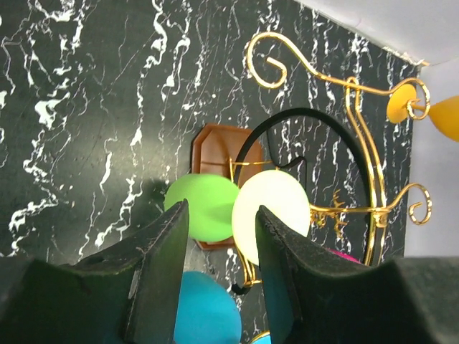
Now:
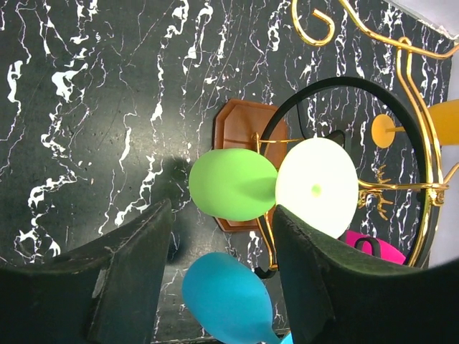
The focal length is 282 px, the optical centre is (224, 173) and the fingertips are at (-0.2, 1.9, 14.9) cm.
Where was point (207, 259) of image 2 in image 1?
[186, 277]
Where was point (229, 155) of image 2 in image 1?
[202, 180]
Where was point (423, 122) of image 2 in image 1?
[368, 151]
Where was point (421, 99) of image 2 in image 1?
[367, 131]
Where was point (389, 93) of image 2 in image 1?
[342, 127]
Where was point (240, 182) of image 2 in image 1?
[209, 207]
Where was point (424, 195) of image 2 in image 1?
[370, 218]
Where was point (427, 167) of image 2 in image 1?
[371, 193]
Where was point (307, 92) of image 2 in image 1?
[275, 120]
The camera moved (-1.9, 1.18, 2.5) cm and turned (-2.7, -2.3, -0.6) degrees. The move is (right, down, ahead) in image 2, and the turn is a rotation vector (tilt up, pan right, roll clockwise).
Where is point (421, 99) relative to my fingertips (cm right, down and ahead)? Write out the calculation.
In image 1: (367, 131)
Lens distortion: small
Without the rotation = (367, 131) rotated by (2.7, 2.3, 0.6) degrees = (383, 118)
Parallax in x = 383 − 421 = -38 px
Pixels from centre = 383 − 224 = 159 px
Depth = (focal length × move right − pixels from centre × move ahead) / parallax = (282 × (-1.9) − 159 × 2.5) / (-38) = (-535.8 − 397.5) / (-38) = -933.3 / (-38) = 24.6 cm
Right of the camera ≈ 17.5 cm
Down from the camera ≈ -6.6 cm
Offset = (right, down, depth) − fingertips = (17.5, -6.6, 24.6) − (-0.2, 1.9, 14.9) = (17.7, -8.5, 9.7) cm
Would the fingertips close on that exact spot? no
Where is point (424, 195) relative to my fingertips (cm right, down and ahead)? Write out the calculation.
In image 1: (370, 218)
Lens distortion: small
Without the rotation = (370, 218) rotated by (2.7, 2.3, 0.6) degrees = (383, 207)
Parallax in x = 383 − 424 = -41 px
Pixels from centre = 383 − 224 = 159 px
Depth = (focal length × move right − pixels from centre × move ahead) / parallax = (282 × (-1.9) − 159 × 2.5) / (-41) = (-535.8 − 397.5) / (-41) = -933.3 / (-41) = 22.8 cm
Right of the camera ≈ 16.5 cm
Down from the camera ≈ 1.8 cm
Offset = (right, down, depth) − fingertips = (16.5, 1.8, 22.8) − (-0.2, 1.9, 14.9) = (16.7, -0.1, 7.9) cm
Would the fingertips close on that exact spot? no
